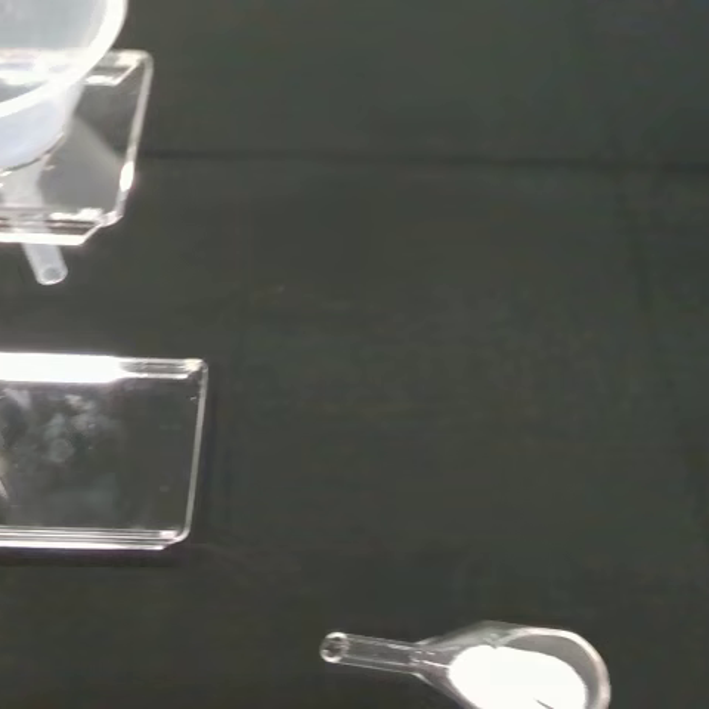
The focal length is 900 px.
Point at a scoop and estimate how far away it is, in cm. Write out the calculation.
Position in the image: (486, 671)
Endpoints: (343, 665), (606, 665)
Apparent size = 606 - 343 = 263 px
Actual size ≈ 10.0 cm
Distance from the camera = focal length · actual size / apparent size = 900 · 10.0 / 263 = 34.2 cm
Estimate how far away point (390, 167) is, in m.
0.538
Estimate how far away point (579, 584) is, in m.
0.381
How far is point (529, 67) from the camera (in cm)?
59.7
